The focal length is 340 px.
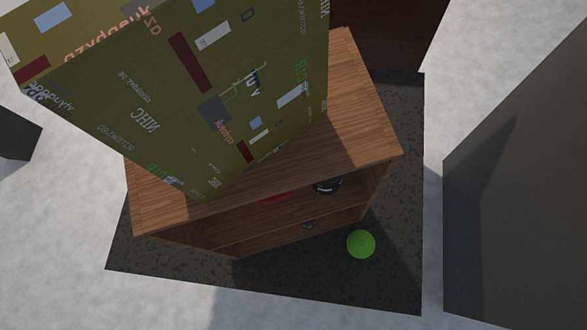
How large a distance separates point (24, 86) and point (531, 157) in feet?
3.73

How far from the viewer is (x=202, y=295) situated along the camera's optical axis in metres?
1.65

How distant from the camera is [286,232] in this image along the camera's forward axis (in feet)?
3.03

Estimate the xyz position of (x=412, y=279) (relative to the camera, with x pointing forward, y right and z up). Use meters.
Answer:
(0.868, 0.307, -0.296)

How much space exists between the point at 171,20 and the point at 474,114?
1.96 meters

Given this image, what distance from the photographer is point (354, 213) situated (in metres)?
0.91

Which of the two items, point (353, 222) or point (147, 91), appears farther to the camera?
point (353, 222)

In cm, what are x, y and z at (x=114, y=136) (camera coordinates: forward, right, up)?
(23.9, -12.7, 2.0)

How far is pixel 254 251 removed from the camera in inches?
35.95

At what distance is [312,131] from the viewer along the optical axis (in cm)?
45.0

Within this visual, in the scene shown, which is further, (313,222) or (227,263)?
(227,263)

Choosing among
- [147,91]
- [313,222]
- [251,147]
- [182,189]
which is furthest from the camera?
[313,222]

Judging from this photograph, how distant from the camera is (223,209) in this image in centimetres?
43.2

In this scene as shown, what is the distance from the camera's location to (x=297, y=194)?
0.69m

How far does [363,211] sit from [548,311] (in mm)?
527

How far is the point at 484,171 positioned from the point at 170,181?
1243mm

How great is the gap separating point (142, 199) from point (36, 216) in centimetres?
188.5

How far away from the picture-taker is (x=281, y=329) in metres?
1.57

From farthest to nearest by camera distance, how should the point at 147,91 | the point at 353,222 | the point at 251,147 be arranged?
the point at 353,222 → the point at 251,147 → the point at 147,91

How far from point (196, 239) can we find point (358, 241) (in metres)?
0.41

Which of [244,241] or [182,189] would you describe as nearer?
[182,189]

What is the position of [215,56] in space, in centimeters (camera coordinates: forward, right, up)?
(24.0, -5.5, 7.7)

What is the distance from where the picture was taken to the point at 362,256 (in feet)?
2.79
